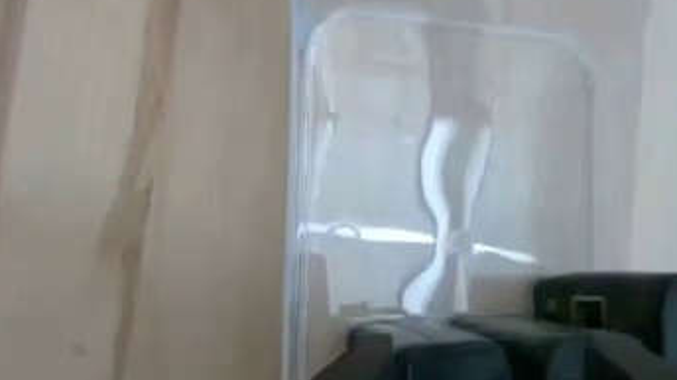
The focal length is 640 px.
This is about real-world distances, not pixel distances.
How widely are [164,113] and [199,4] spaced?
42mm

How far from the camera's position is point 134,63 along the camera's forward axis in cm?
23.8

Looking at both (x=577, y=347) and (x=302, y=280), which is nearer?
(x=577, y=347)

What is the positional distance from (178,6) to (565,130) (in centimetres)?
15.5

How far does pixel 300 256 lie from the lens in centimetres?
23.5

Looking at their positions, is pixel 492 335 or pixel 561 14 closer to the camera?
pixel 492 335

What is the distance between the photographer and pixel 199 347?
0.23 m

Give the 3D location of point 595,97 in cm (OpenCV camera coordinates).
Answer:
(10.7, -3.9, 25.8)

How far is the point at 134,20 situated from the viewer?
0.24 metres

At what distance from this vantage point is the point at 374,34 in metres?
0.25

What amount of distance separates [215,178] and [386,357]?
0.15 metres

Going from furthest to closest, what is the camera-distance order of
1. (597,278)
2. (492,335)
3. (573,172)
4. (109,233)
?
(573,172) → (109,233) → (597,278) → (492,335)

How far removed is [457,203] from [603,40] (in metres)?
0.10

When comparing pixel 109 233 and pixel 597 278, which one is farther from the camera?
pixel 109 233

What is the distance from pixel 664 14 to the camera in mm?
268

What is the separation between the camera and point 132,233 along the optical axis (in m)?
0.23

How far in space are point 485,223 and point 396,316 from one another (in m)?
0.05

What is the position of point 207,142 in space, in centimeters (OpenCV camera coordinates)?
(-4.5, -1.6, 23.7)

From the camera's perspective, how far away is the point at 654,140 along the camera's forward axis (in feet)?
0.85

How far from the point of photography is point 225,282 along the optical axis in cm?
23.1

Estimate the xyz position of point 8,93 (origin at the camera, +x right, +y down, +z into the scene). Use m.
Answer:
(-0.109, -0.031, 0.232)

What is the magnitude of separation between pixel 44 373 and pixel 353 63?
0.15 m

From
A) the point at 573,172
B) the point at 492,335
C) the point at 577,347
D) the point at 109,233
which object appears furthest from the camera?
the point at 573,172
